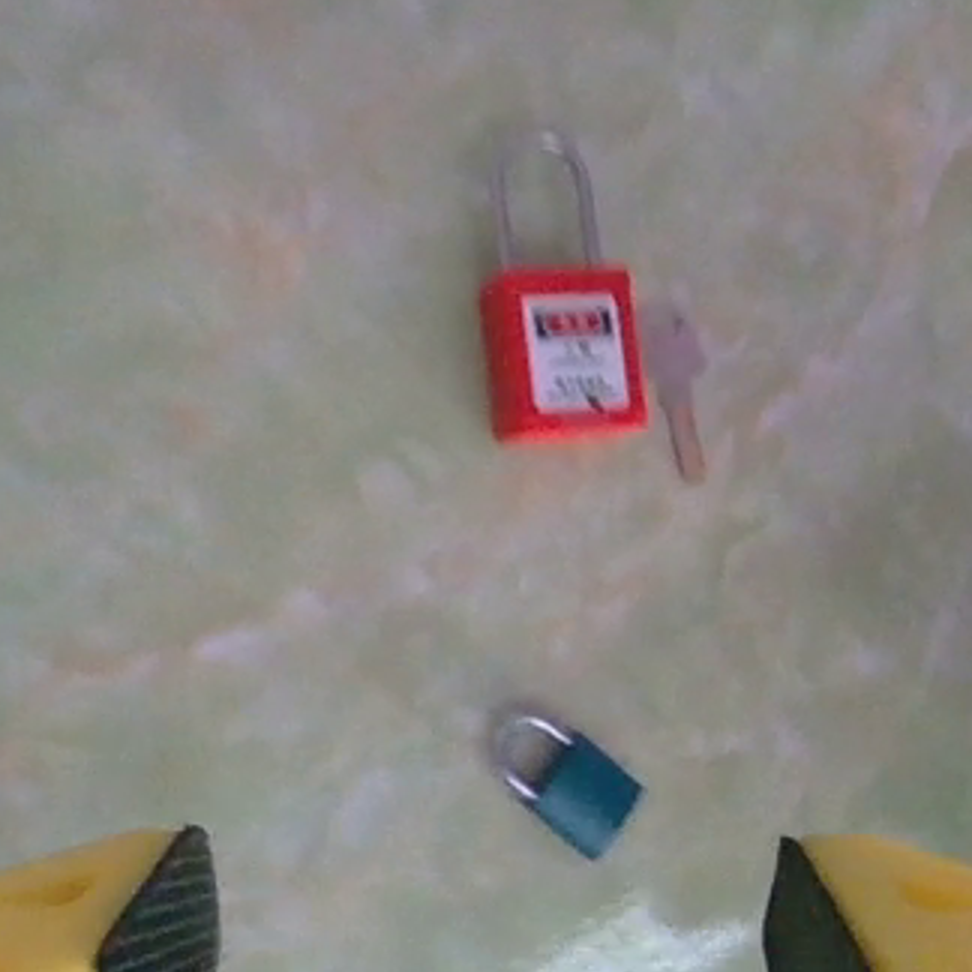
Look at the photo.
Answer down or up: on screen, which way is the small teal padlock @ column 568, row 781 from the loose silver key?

Down.

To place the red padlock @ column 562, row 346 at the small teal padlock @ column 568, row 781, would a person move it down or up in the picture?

Down.

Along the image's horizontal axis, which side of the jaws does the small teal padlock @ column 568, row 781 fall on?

Right.

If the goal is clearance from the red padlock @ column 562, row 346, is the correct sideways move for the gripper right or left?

Left.

